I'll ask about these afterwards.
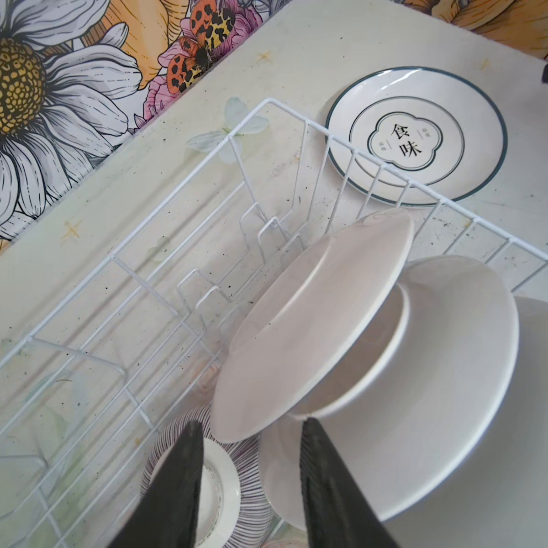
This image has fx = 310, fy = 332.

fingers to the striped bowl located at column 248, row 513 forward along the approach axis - 6.0 cm
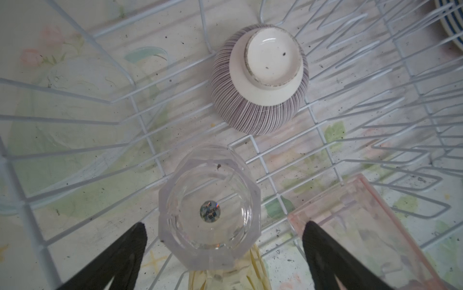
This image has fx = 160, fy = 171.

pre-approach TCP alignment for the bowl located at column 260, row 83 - right: 3.1 cm / up: 6.6 cm
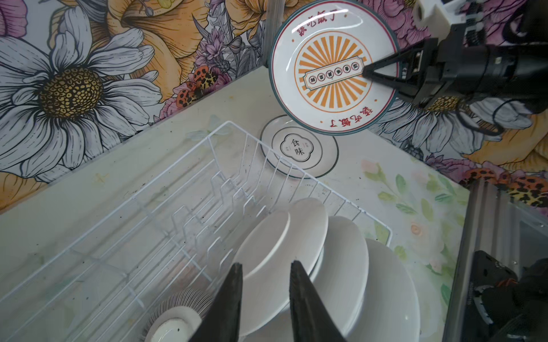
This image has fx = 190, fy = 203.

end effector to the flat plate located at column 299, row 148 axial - 39.9 cm
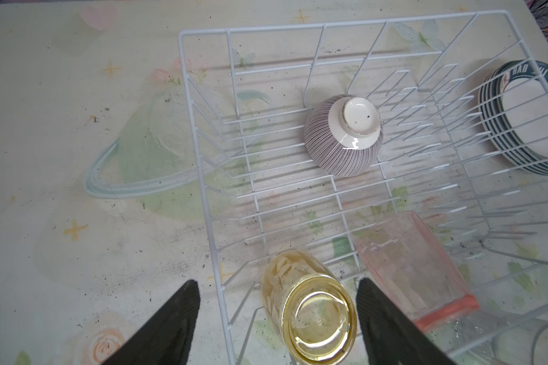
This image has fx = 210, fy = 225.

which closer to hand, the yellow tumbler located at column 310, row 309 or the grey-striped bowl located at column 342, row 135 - the yellow tumbler
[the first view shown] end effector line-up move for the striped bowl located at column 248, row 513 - left: 0.1 cm / down: 15.7 cm
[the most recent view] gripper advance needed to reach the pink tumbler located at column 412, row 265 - 7.7 cm
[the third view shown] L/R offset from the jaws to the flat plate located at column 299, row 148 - right: 8.9 cm
